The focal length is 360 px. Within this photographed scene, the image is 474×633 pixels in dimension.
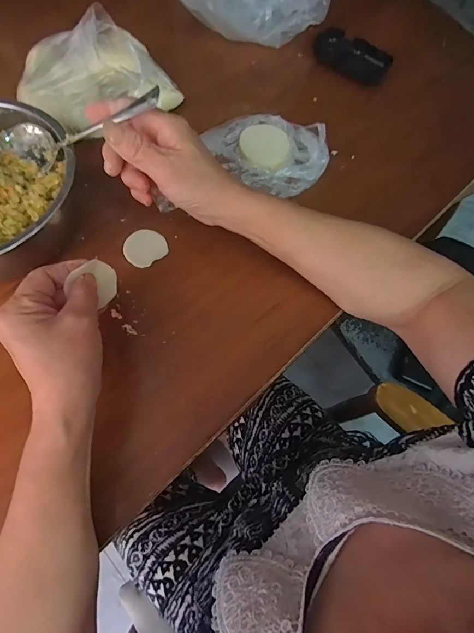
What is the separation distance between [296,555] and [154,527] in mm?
333

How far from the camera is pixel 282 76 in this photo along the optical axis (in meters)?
0.535

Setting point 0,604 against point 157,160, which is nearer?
point 0,604

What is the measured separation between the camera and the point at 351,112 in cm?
50.8

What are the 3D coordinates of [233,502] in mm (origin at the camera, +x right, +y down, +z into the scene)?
(-4, 237, 463)

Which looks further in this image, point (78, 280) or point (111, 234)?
point (111, 234)

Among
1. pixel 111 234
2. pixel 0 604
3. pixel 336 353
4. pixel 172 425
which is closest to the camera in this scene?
pixel 0 604

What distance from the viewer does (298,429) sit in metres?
0.574

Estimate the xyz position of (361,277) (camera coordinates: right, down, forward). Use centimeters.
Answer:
(11.4, -3.6, 33.1)

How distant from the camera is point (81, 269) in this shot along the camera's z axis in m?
0.303

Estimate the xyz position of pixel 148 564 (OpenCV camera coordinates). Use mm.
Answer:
(-125, 349, 511)

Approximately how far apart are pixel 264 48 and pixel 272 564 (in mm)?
636

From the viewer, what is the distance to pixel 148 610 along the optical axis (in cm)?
55.1

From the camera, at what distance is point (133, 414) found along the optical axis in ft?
1.072

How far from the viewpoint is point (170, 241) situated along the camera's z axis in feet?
1.300

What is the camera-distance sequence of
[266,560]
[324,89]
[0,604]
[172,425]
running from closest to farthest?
[0,604]
[266,560]
[172,425]
[324,89]

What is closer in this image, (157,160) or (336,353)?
(157,160)

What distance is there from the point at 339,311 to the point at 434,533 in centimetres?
20.8

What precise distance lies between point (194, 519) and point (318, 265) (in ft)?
1.411

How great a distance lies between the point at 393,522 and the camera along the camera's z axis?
226 mm

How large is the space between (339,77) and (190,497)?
2.227 ft

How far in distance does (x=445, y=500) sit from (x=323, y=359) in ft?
3.126

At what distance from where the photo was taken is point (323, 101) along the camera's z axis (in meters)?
0.519
